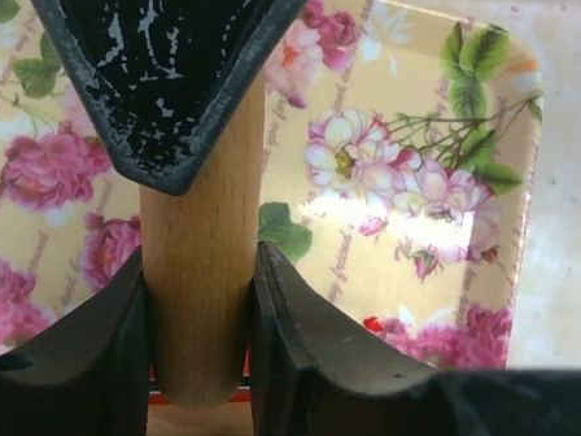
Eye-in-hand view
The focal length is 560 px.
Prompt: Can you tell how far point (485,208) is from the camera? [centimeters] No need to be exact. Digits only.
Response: 20

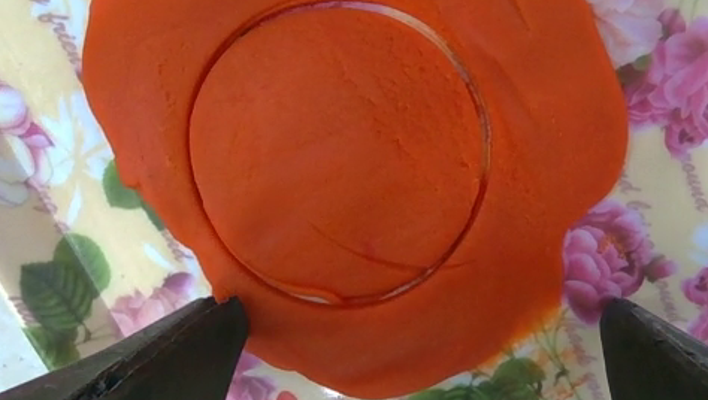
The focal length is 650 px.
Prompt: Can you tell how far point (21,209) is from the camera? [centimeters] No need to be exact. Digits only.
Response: 16

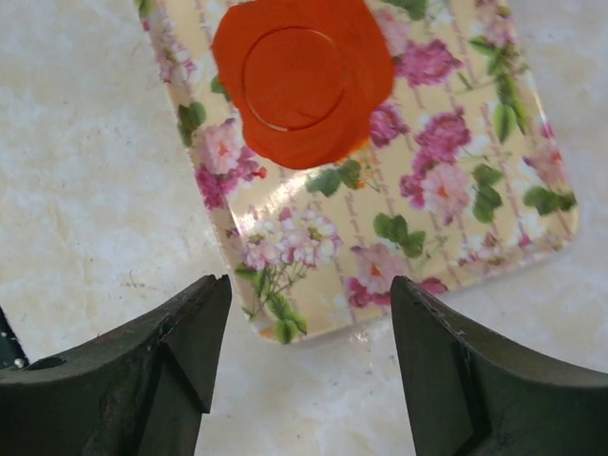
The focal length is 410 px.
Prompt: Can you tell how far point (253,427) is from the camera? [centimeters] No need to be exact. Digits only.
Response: 27

